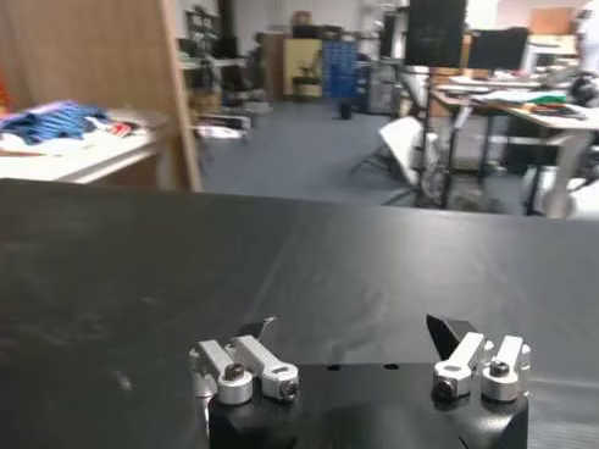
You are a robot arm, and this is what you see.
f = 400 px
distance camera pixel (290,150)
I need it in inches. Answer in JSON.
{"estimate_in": 162.5}
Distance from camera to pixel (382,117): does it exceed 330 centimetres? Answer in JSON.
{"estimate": true}
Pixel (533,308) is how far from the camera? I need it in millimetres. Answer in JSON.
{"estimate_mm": 379}
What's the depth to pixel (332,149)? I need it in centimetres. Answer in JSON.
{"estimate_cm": 416.3}
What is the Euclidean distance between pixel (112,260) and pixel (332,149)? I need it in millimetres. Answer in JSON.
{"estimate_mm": 3804}
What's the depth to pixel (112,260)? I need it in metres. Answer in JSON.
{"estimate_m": 0.490}
